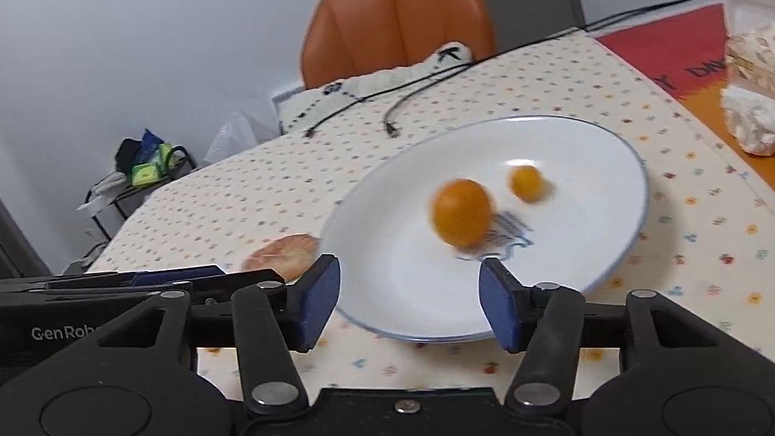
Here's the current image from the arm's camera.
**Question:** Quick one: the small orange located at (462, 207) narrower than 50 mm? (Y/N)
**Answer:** Y.

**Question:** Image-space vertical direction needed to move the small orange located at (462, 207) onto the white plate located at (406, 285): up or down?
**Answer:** down

